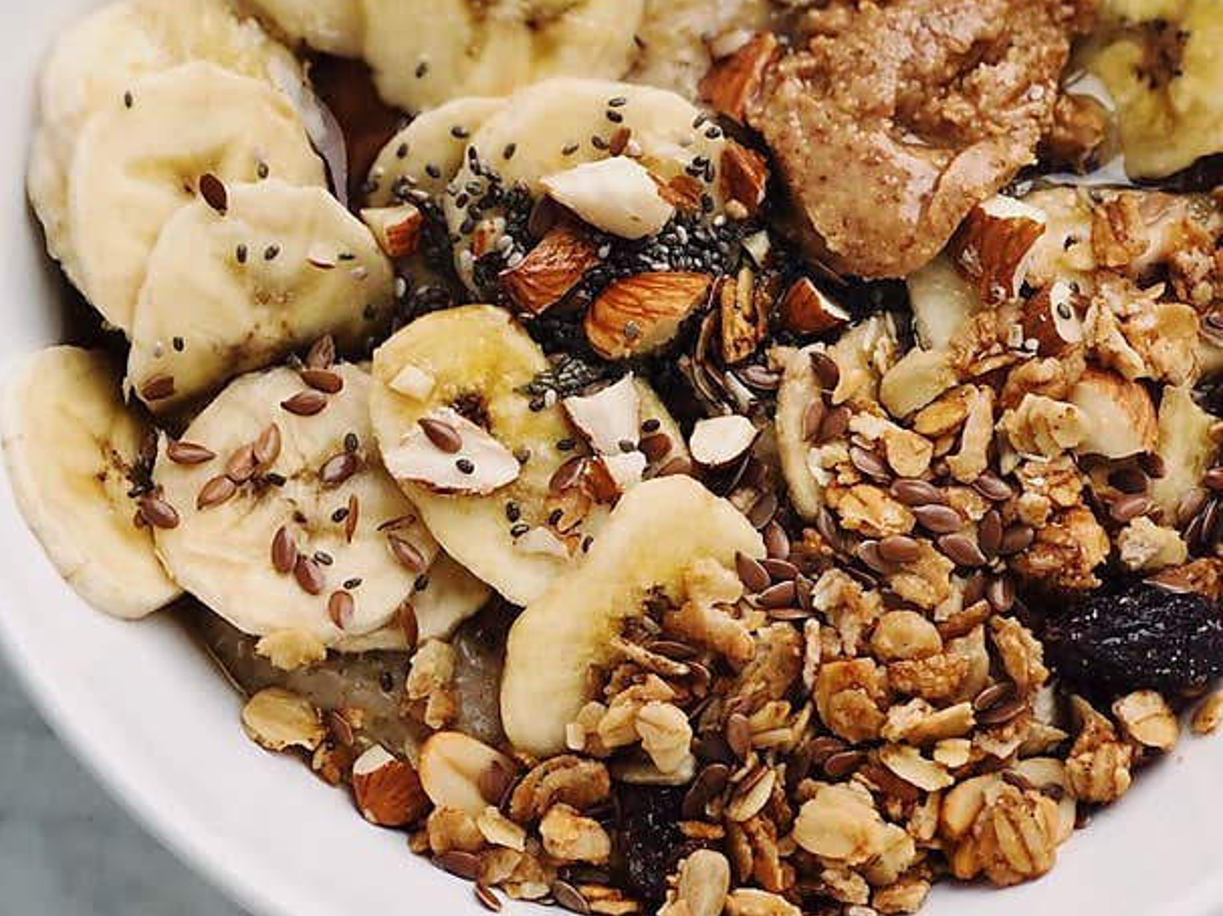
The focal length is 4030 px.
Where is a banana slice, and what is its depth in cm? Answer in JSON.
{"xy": [483, 434], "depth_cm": 41.3}
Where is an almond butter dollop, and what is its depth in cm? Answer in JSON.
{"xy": [921, 95], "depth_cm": 42.6}
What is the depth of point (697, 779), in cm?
41.0
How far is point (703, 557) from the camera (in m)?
0.409
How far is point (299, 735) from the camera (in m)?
0.422
